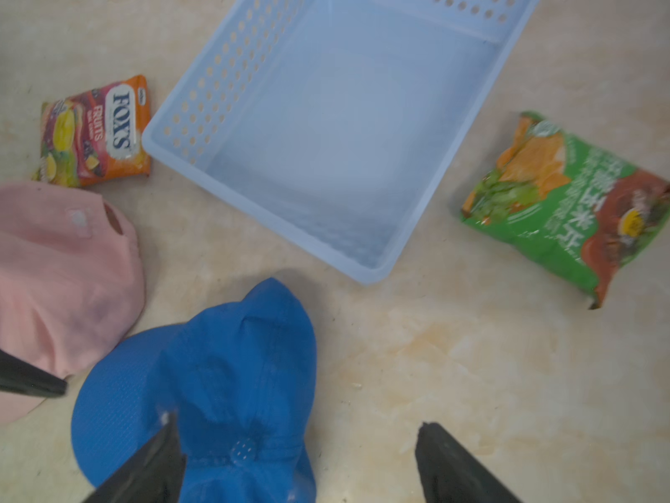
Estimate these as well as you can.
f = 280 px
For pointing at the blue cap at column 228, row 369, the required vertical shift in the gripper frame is down.
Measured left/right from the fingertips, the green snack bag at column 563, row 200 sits 21 centimetres right.
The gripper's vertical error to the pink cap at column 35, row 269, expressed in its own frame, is 2 centimetres down.
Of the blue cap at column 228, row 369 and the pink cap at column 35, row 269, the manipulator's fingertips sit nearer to the blue cap.
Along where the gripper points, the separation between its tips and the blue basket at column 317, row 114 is 30 centimetres.
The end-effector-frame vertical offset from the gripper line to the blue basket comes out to 9 centimetres up.
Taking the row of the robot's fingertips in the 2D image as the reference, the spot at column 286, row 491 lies below it.
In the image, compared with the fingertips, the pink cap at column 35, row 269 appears higher.
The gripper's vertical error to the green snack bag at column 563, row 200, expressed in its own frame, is 3 centimetres up.
